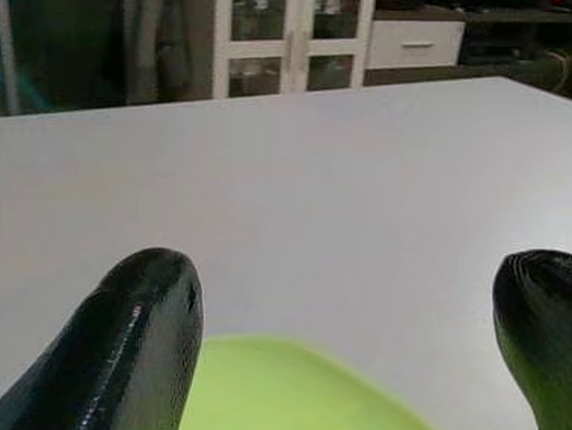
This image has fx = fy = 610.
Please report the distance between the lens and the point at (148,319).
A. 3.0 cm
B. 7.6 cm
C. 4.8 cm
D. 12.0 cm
B.
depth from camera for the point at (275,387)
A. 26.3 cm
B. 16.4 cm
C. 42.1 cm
A.
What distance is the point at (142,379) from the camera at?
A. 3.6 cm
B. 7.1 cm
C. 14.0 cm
B.
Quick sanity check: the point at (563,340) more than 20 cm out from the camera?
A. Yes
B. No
B.
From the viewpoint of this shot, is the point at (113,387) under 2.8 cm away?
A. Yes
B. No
B.
